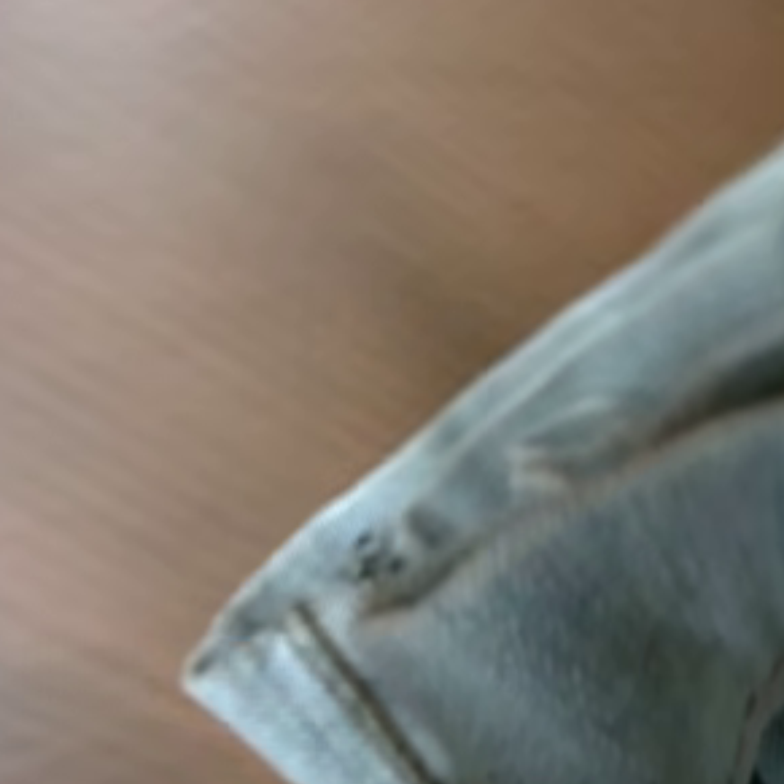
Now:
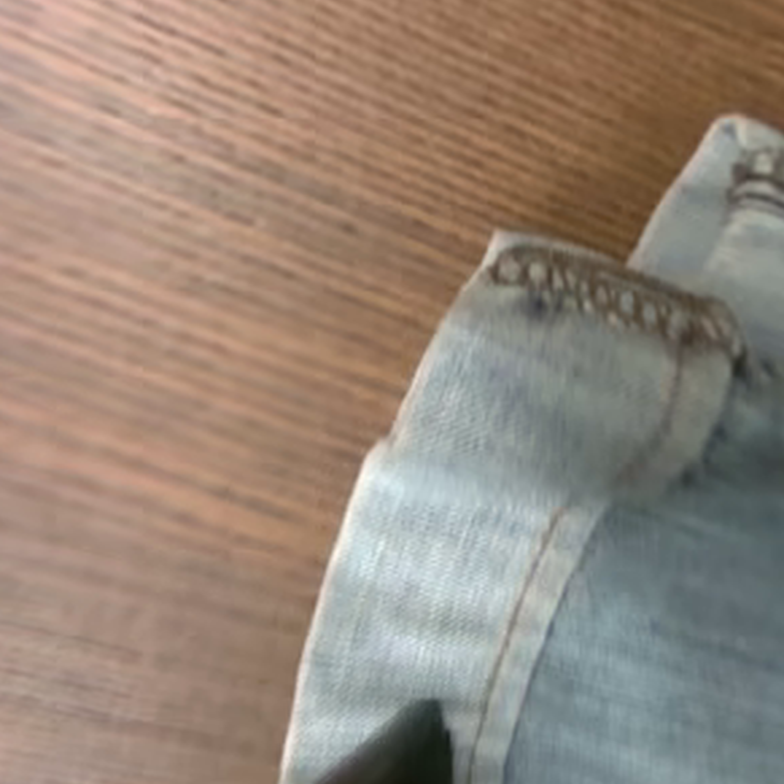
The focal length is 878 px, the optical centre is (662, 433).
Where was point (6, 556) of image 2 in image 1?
out of view
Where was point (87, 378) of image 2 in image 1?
out of view
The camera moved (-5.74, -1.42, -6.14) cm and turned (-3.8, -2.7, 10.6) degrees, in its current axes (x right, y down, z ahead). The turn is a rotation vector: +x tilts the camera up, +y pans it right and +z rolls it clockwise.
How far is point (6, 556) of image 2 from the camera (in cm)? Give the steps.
Match in image 1: out of view, so can't triangulate
Depth ≈ 12.3 cm
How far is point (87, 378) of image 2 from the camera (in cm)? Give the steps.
Match in image 1: out of view, so can't triangulate
Depth ≈ 12.1 cm
